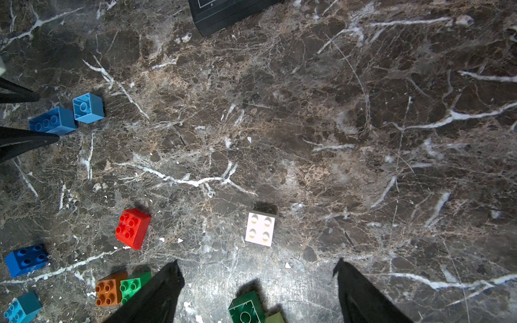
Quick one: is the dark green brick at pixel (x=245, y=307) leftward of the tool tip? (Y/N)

Y

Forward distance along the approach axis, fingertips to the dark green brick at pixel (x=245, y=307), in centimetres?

6.0 centimetres

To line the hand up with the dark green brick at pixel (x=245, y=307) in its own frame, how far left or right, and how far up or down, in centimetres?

left by 1.3 centimetres and down by 14.9 centimetres

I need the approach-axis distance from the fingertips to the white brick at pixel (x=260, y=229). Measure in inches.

3.9 inches

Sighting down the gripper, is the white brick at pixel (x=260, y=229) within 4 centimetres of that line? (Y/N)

N

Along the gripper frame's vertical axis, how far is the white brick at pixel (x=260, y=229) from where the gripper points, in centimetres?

down by 7.1 centimetres

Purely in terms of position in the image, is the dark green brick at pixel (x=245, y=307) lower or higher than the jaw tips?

lower

